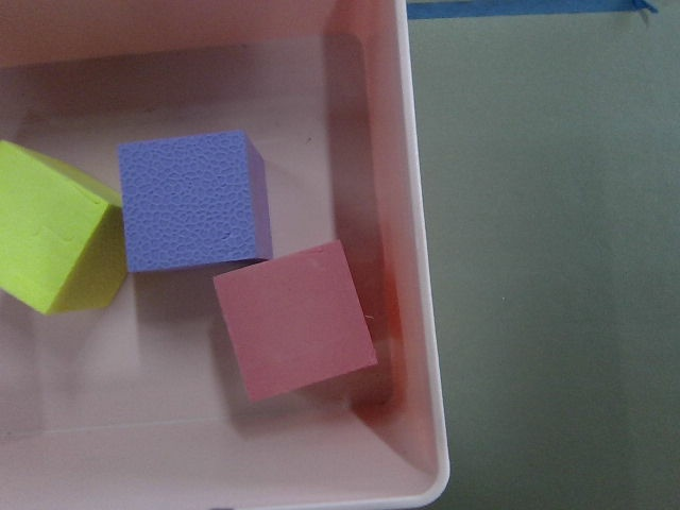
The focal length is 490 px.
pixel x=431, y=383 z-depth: 0.189 meters
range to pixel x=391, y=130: 0.230 meters
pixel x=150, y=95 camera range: 0.295 meters
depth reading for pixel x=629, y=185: 0.289 meters
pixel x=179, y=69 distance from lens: 0.295 meters
